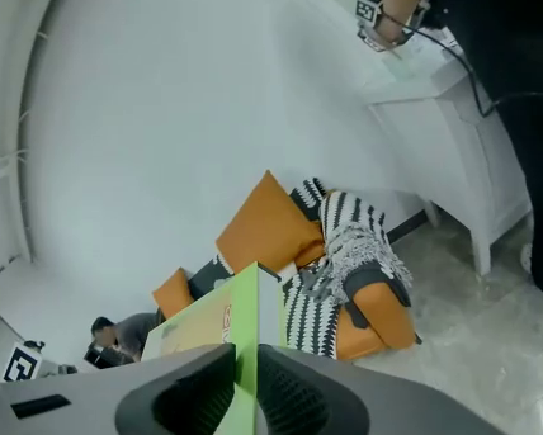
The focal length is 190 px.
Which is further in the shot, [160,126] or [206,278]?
[206,278]

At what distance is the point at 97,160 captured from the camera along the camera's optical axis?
1.015 m

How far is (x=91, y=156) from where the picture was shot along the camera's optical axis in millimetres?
1005

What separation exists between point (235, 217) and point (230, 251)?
7.85 inches

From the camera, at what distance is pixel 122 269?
1.470m

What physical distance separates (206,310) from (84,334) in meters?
3.478

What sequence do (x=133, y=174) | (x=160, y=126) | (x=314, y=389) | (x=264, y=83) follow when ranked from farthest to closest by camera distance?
(x=133, y=174) > (x=160, y=126) > (x=264, y=83) > (x=314, y=389)

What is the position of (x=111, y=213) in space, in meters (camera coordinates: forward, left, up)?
(1.206, 1.230, 0.073)

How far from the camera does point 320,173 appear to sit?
0.983 meters

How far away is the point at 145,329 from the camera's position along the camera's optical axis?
1.376 meters

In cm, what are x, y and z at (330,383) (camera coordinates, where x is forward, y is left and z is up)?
(5.9, -2.6, -6.5)

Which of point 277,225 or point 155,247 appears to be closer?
point 277,225

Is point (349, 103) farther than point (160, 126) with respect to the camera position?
No

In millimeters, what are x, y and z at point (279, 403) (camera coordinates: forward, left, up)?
(69, -7, -91)

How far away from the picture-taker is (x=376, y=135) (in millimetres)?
876

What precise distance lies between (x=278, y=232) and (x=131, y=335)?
1673 millimetres

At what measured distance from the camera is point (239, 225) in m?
1.015

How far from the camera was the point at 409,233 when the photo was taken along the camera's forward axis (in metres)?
1.070

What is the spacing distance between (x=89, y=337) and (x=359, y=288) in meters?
3.512

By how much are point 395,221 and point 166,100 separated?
4.596 ft

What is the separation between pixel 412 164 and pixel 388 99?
351 millimetres

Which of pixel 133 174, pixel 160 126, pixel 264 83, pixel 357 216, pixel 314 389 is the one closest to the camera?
pixel 314 389

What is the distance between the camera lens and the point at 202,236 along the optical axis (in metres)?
1.229
